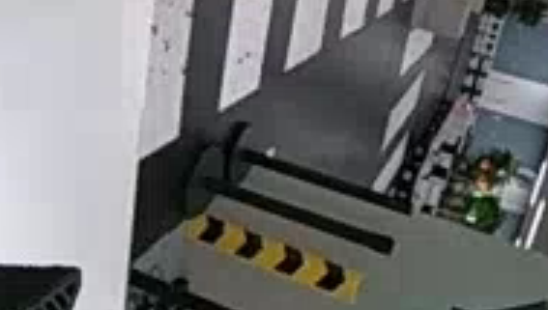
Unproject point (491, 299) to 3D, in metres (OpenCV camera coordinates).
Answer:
(0.935, 0.618, 2.710)

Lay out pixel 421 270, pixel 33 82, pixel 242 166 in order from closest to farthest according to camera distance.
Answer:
pixel 33 82 → pixel 421 270 → pixel 242 166

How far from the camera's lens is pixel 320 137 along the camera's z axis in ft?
15.01

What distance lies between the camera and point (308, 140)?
170.12 inches

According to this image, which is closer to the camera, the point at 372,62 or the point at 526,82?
the point at 372,62

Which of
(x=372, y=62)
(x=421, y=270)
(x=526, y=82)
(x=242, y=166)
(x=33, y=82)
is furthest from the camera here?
(x=526, y=82)

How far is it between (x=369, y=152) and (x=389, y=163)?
179.5 cm

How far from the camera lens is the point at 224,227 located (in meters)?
2.85

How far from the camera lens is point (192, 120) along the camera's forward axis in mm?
2594

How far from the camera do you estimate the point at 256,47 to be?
2946 mm

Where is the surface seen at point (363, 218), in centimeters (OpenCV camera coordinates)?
(47.2, 32.5, 329.2)

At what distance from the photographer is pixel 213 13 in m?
2.45

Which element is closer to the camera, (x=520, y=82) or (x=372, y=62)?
(x=372, y=62)

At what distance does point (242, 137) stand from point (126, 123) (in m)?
2.38

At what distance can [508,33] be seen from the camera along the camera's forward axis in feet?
47.78

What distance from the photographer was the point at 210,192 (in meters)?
2.90

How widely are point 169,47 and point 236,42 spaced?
538 millimetres

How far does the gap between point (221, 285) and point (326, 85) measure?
179.5 centimetres

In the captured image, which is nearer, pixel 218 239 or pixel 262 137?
pixel 218 239

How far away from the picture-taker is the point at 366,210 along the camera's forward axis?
3.31 meters

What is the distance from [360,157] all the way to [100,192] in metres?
5.65

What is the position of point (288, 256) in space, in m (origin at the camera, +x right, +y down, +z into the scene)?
(0.069, 0.426, 2.746)

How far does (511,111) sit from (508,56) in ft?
4.46
